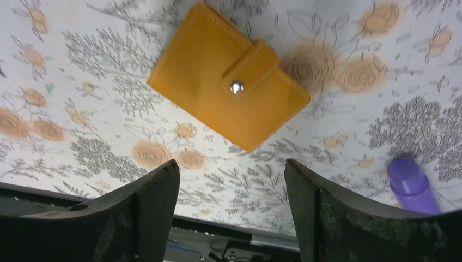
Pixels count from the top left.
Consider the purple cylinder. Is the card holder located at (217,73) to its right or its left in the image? left
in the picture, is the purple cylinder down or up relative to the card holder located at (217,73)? down
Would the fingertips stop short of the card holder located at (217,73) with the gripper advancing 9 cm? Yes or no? no
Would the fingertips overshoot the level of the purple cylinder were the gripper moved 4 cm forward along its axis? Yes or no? yes
